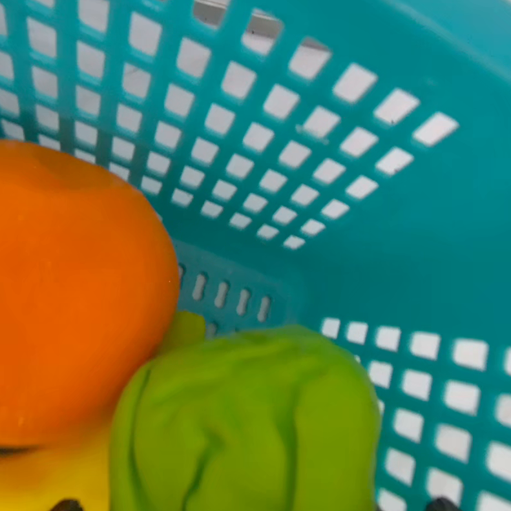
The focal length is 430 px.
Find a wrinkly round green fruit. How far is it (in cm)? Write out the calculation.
Location: (243, 502)
Edges: (110, 496), (374, 502)
Size in pixels = sqrt((374 - 110)**2 + (502 - 496)**2) = 264 px
True size ~ 5.1 cm
Distance from the camera = focal length * true size / size in pixels = 430 * 5.1 / 264 = 8.3 cm
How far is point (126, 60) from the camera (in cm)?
9.8
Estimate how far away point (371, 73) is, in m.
0.09
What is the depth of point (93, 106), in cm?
11.4
